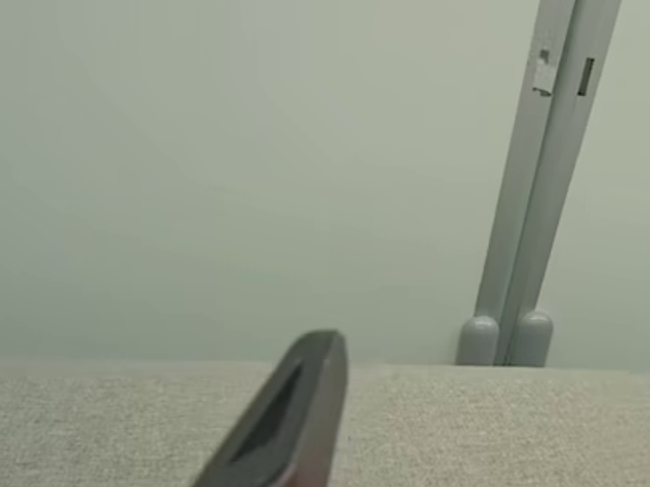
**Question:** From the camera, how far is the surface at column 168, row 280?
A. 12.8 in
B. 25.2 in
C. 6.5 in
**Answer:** B

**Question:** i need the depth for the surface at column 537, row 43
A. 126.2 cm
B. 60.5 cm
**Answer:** B

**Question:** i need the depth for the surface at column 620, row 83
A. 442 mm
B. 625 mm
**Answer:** B

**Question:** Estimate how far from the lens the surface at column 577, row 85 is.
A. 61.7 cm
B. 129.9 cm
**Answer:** A

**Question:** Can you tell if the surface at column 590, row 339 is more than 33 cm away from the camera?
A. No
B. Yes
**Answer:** B

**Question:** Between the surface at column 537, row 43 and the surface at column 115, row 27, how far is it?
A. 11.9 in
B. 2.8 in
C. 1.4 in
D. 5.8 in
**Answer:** A

